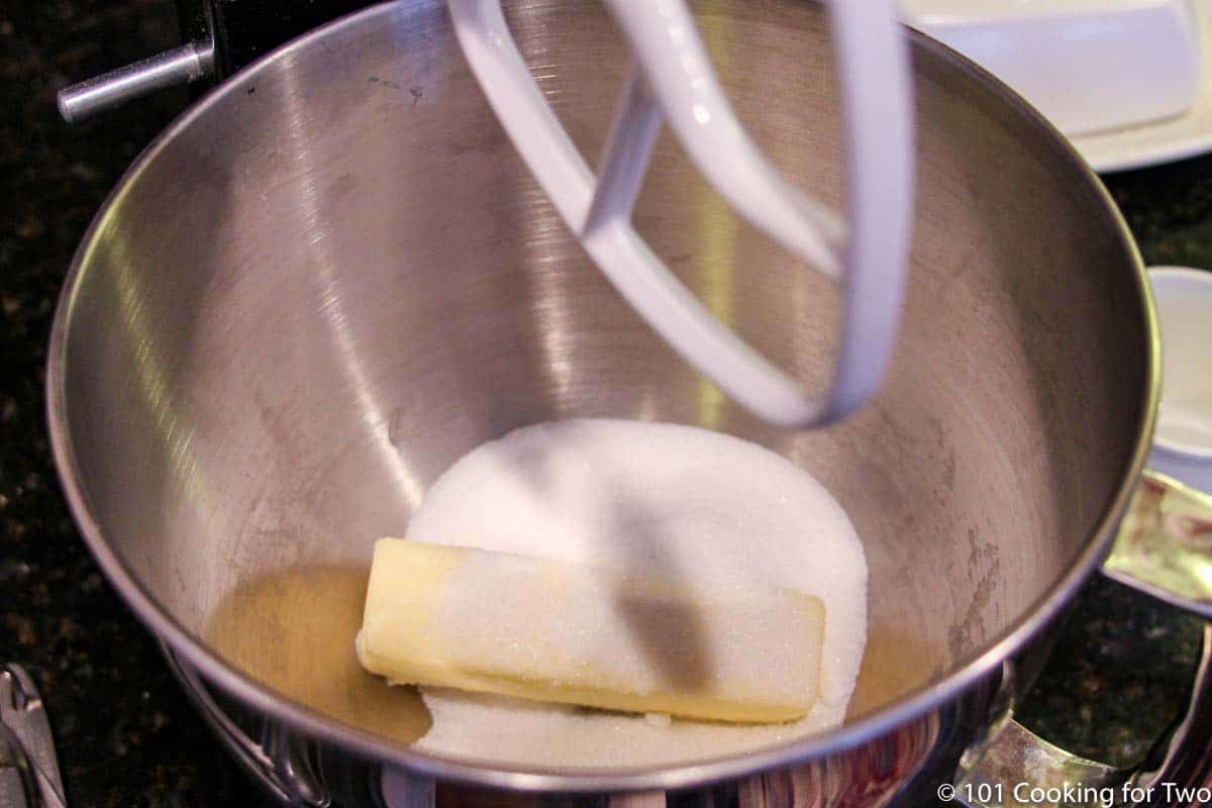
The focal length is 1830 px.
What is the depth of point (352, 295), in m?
0.500
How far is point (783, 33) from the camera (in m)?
0.473
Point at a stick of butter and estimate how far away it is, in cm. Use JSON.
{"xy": [589, 633], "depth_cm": 45.8}
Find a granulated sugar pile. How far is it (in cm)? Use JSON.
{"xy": [659, 536], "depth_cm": 50.5}
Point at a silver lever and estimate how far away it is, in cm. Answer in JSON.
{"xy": [135, 81], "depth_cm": 48.0}
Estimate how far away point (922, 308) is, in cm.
48.3
